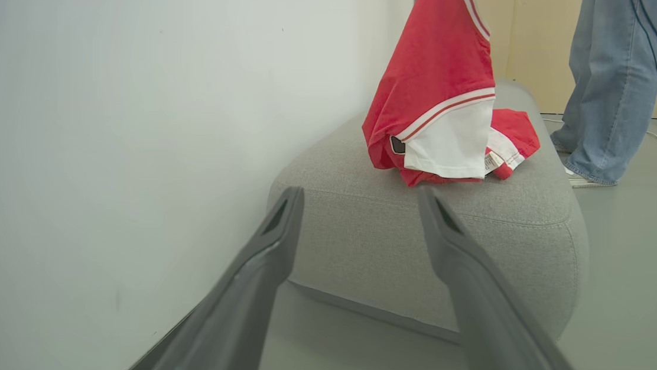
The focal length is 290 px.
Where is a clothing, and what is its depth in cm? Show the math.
Pixel: (425, 127)
Edges: (389, 63), (493, 74)
Span in pixels = sqrt((493 - 389)**2 + (74 - 63)**2) = 105 px
Real span ~ 14.2 cm
Depth = focal length * real span / span in pixels = 290 * 14.2 / 105 = 39.2 cm
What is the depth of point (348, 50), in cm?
113.7
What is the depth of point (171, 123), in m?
0.573
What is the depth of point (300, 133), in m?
0.946
